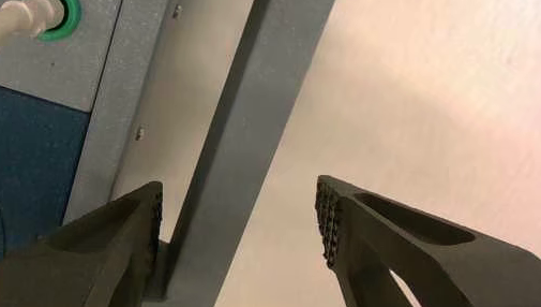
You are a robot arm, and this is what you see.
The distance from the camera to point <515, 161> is 22.7 cm.
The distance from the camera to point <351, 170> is 21.8 cm.
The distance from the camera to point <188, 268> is 13.3 cm.
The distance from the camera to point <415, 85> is 20.7 cm.
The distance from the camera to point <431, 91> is 20.9 cm.
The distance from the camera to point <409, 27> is 19.7 cm.
